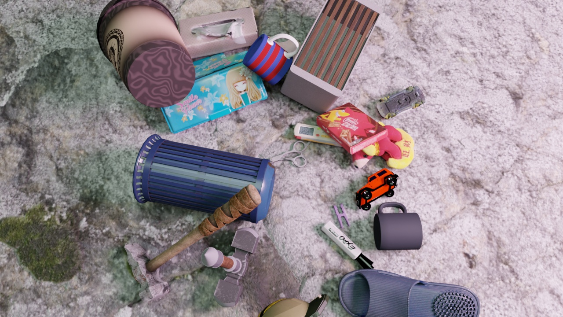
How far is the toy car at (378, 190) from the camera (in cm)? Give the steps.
Edges: (356, 200), (398, 176)
Actual span ≈ 9.9 cm
Apparent span = √((398 - 356)² + (200 - 176)²) = 48 px
Focal length ≈ 400 px
Distance from the camera = focal length · actual span / apparent span = 400 · 9.9 / 48 = 82.5 cm
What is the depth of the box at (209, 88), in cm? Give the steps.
Edges: (163, 115), (259, 76)
Actual span ≈ 23.0 cm
Apparent span = √((259 - 163)² + (115 - 76)²) = 104 px
Distance from the camera = focal length · actual span / apparent span = 400 · 23.0 / 104 = 88.5 cm
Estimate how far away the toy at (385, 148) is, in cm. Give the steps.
Edges: (352, 155), (413, 155)
Actual span ≈ 12.9 cm
Apparent span = 413 - 352 = 61 px
Distance from the camera = focal length · actual span / apparent span = 400 · 12.9 / 61 = 84.6 cm
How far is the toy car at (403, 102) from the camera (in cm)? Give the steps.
Edges: (378, 111), (422, 92)
Actual span ≈ 10.6 cm
Apparent span = √((422 - 378)² + (111 - 92)²) = 48 px
Distance from the camera = focal length · actual span / apparent span = 400 · 10.6 / 48 = 88.3 cm
